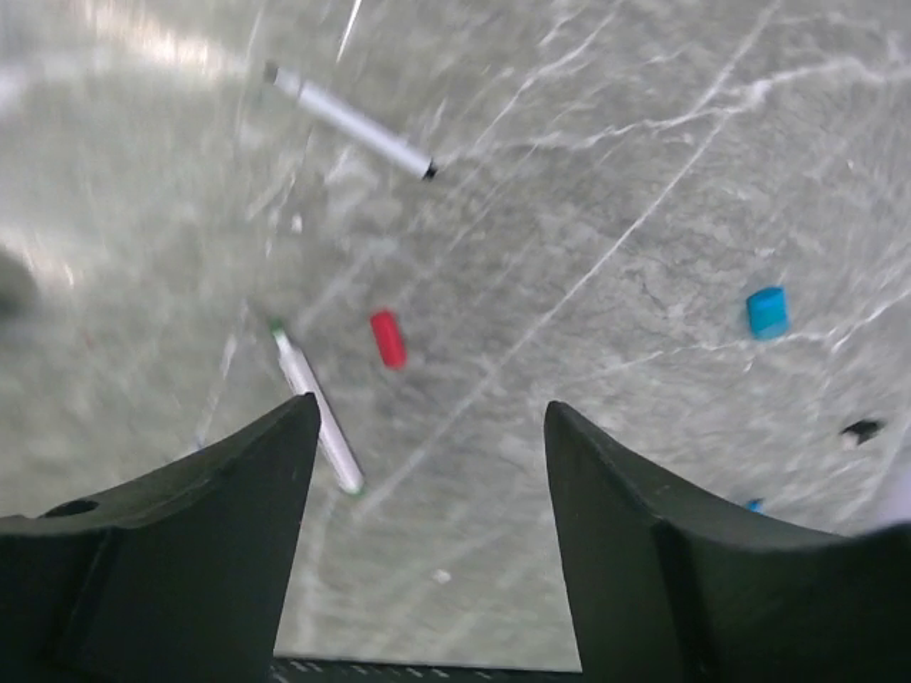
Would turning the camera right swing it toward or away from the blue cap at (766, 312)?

toward

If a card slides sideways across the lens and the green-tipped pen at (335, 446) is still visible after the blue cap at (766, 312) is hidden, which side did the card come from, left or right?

right

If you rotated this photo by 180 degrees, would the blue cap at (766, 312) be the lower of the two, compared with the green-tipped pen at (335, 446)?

yes

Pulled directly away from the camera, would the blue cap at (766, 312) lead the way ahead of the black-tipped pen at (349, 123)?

yes

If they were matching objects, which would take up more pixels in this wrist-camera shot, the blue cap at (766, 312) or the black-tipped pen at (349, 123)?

the black-tipped pen

